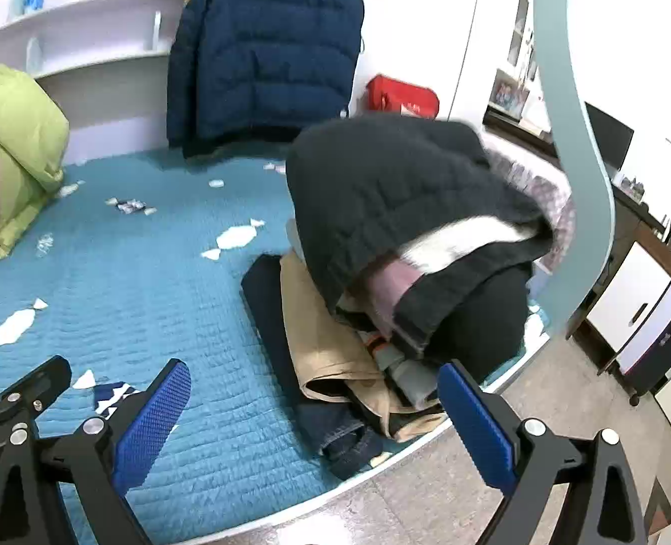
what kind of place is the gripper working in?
Looks like a bedroom, with the gripper over a bed.
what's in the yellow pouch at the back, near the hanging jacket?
pouch is red, contents not visible
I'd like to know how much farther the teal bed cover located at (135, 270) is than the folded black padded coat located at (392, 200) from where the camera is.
around 183 millimeters
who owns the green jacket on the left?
can't tell from the photo
